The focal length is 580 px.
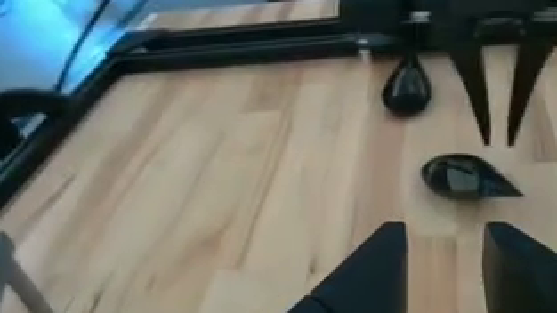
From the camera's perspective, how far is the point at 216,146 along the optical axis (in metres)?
0.573

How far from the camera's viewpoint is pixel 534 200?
0.409m

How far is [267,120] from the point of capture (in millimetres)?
592

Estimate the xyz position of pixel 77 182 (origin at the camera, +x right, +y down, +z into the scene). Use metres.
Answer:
(-0.181, 0.024, 0.578)

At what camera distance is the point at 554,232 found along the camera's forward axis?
14.96 inches

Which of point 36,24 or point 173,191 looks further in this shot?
point 36,24

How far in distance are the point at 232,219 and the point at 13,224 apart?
19.8 cm

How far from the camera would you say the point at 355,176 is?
1.588ft

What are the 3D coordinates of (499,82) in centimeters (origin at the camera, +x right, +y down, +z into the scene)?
(22.0, -7.4, 54.9)

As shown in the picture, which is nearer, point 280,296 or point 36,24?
point 280,296

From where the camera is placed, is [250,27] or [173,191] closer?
[173,191]

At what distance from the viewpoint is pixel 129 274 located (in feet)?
1.498

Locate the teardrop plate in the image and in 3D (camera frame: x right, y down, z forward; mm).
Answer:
[467, 175], at (146, 15, 432)

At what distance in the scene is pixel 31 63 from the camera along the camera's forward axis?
326.0 cm

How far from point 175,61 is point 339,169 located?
316 millimetres

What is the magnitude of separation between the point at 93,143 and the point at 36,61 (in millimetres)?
2871

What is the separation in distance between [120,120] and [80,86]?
0.082 metres

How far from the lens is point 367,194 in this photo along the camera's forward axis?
0.463m
